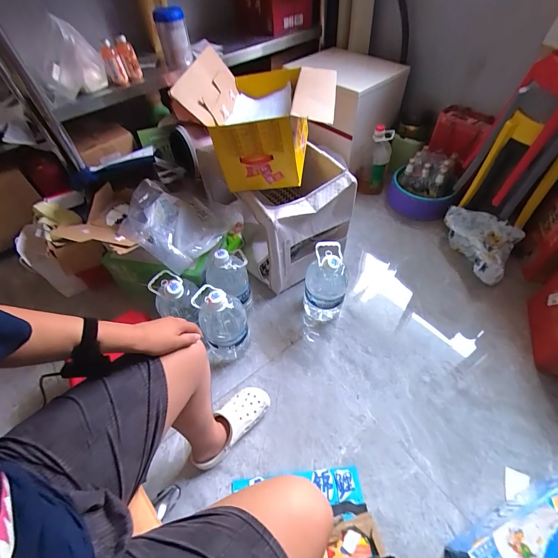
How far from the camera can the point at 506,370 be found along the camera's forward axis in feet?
3.633

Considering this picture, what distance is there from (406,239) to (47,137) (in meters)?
1.636

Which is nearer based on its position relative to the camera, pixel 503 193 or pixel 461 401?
pixel 461 401

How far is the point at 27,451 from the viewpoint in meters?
0.437

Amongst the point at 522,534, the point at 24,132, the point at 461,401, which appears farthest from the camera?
the point at 24,132

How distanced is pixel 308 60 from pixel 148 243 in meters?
1.148

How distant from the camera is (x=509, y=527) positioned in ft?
2.265

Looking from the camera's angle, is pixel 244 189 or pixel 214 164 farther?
pixel 214 164

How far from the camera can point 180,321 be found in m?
0.621

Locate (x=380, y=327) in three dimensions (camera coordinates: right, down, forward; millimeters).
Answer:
(408, 194, 1217)

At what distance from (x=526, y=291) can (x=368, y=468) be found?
3.247 feet

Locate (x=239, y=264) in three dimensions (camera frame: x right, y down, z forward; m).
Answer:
(-0.138, -0.049, 1.057)

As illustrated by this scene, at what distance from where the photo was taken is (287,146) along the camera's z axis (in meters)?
0.964

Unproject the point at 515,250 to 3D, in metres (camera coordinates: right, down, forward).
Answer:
(0.994, -0.121, 1.279)

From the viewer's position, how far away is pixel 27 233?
1300 millimetres

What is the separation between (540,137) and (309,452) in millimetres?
1279

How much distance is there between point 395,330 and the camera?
120.2cm

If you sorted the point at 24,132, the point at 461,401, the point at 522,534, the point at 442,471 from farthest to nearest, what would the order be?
the point at 24,132
the point at 461,401
the point at 442,471
the point at 522,534

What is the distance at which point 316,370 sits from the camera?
1097 millimetres

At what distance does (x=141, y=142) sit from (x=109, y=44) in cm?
38.9

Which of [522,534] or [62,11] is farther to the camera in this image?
[62,11]

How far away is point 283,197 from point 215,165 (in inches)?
13.25

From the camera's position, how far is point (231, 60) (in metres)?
1.368
